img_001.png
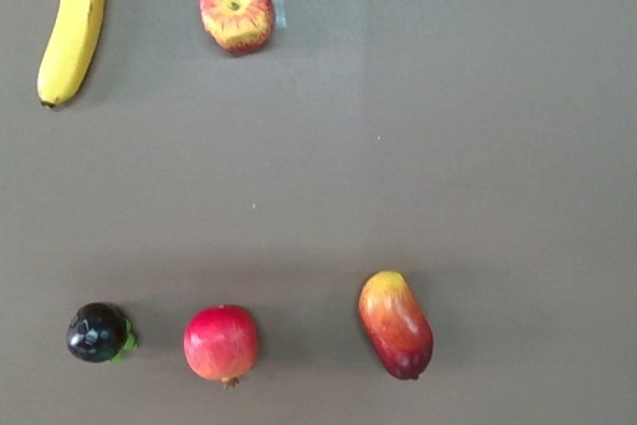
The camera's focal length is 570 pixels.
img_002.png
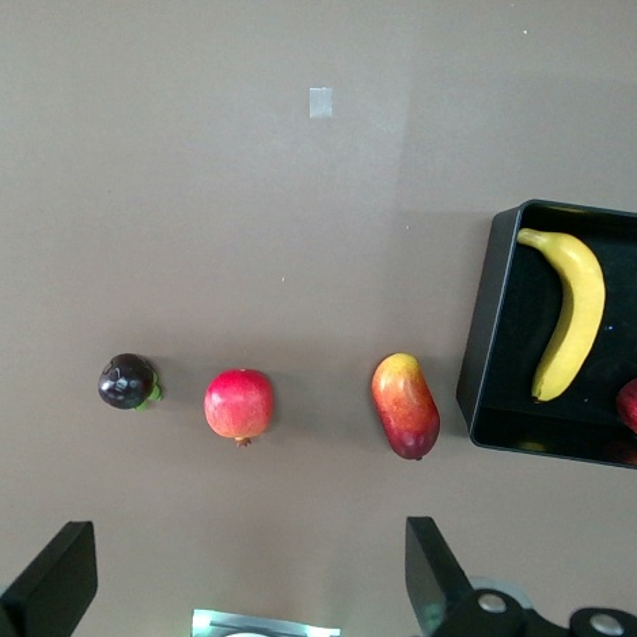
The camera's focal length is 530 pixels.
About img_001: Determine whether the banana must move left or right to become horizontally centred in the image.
right
